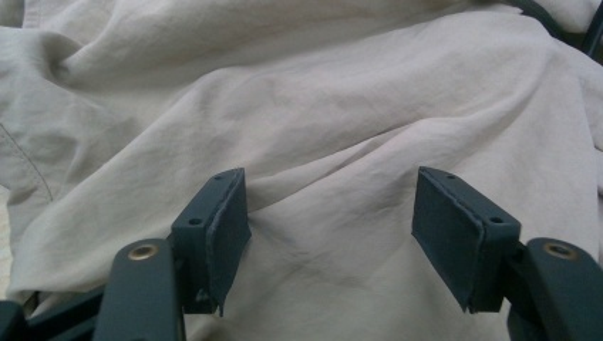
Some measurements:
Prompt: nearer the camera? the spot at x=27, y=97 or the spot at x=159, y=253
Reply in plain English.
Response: That would be the spot at x=159, y=253.

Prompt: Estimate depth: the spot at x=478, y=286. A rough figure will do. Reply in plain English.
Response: That's 70 millimetres.

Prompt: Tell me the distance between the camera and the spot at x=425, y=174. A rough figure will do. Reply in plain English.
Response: 98 millimetres from the camera.

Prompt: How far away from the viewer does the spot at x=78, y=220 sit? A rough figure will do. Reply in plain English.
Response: It's about 97 millimetres away.

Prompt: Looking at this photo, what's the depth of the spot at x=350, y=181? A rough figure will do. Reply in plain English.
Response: 115 millimetres, roughly.

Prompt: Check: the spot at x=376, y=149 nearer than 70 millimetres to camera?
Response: No.

